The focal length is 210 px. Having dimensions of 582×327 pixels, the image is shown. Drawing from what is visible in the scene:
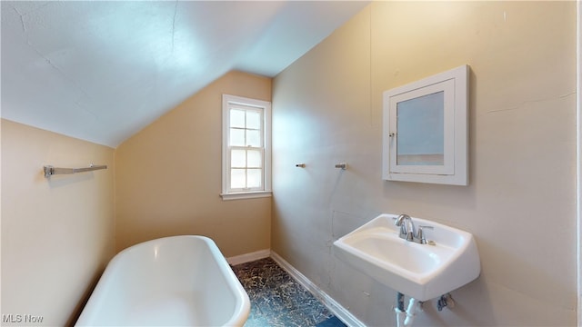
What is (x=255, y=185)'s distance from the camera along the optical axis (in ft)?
10.00

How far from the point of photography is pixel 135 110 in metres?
1.59

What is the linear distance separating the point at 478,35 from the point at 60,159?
2218 mm

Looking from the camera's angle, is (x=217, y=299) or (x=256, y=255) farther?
(x=256, y=255)

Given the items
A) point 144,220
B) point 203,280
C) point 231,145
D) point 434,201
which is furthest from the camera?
point 231,145

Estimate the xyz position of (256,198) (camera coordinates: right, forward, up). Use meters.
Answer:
(-0.48, 2.98, -0.49)

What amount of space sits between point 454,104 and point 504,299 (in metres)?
0.95

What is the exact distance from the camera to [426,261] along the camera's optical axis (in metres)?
1.14

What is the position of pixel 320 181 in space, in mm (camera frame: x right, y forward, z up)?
(294, 2125, -176)

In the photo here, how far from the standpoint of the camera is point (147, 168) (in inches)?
93.1

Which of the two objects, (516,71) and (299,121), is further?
(299,121)

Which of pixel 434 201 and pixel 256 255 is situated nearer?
pixel 434 201

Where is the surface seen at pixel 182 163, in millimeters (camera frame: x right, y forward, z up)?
(-1294, 2543, 5)

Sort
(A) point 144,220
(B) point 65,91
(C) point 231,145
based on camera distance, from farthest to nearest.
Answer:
(C) point 231,145 > (A) point 144,220 > (B) point 65,91

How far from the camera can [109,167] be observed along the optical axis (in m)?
2.07

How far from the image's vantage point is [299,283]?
2371mm

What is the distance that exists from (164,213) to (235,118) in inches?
57.5

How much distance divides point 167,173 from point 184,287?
4.02 ft

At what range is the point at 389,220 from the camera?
1428 mm

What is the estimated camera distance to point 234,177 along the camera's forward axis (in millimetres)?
2904

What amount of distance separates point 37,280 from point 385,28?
7.54 feet

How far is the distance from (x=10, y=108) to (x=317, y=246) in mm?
2150

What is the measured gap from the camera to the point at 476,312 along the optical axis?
107cm
